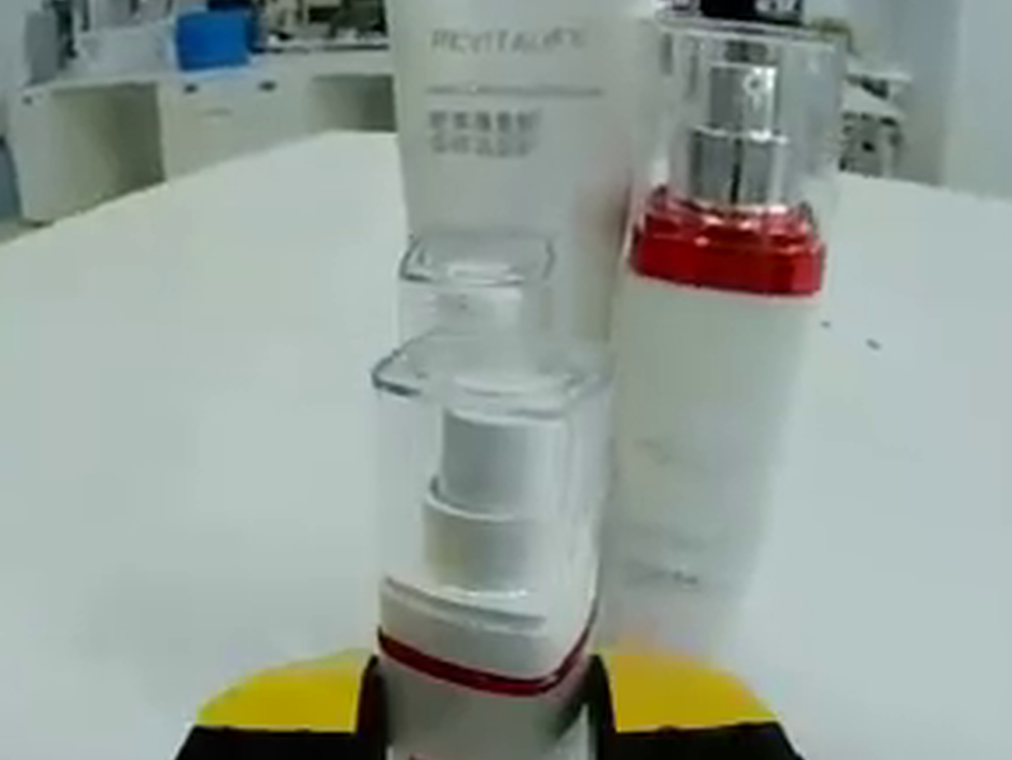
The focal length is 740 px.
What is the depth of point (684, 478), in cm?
13.7
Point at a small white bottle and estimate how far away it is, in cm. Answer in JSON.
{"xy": [730, 232], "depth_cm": 12.5}
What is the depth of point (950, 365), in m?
0.349
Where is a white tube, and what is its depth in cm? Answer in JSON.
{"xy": [520, 12], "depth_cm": 13.5}
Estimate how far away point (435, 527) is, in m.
0.085
